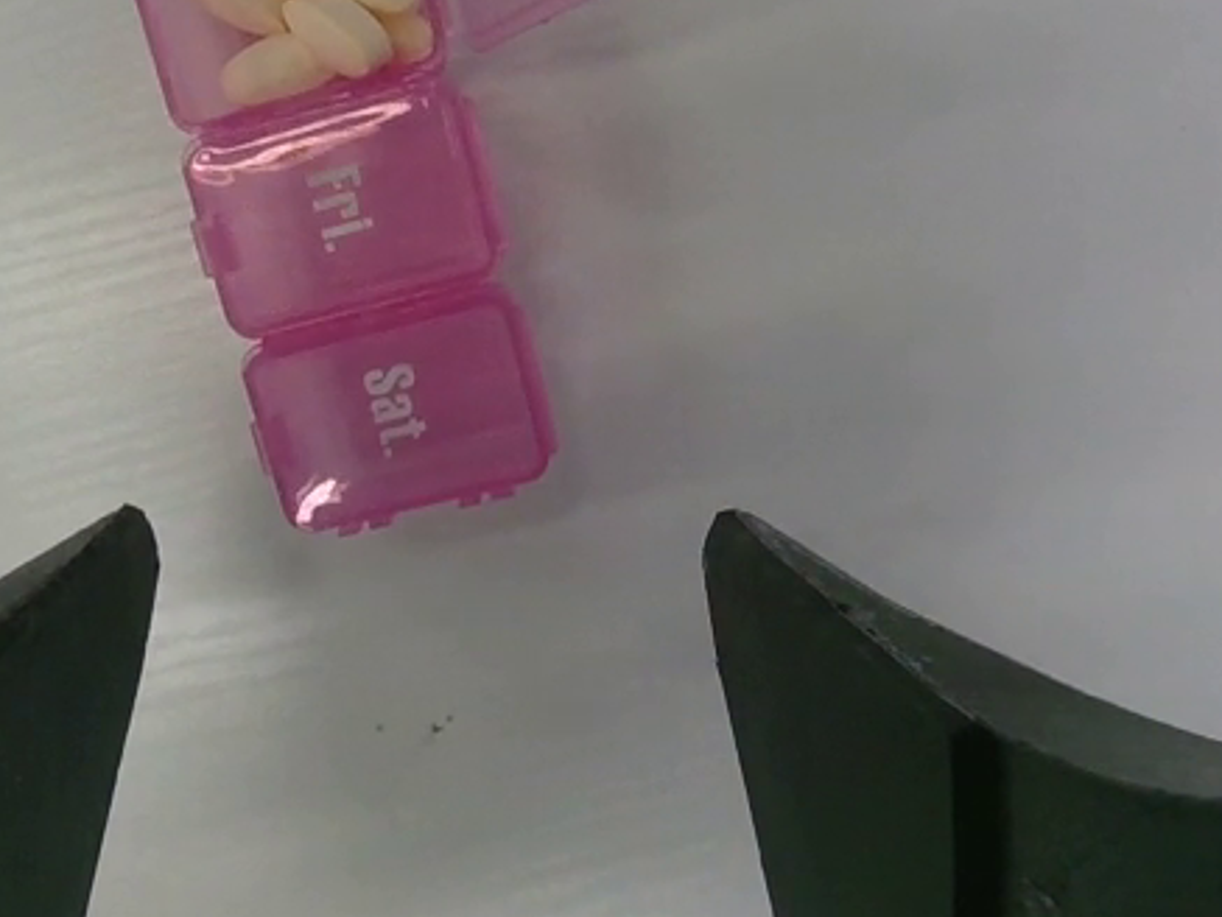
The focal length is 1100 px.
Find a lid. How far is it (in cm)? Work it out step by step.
Location: (398, 412)
Opposite edges: (262, 448), (539, 380)
Size in the image = sqrt((539 - 262)^2 + (448 - 380)^2) = 285 px
Real size: about 3.9 cm
Distance from the camera = focal length * real size / size in the image = 1100 * 3.9 / 285 = 15.1 cm
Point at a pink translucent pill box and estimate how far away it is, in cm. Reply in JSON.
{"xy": [342, 202], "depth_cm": 14.6}
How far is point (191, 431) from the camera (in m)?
0.174
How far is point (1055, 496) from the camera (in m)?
0.172
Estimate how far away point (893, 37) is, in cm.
16.2
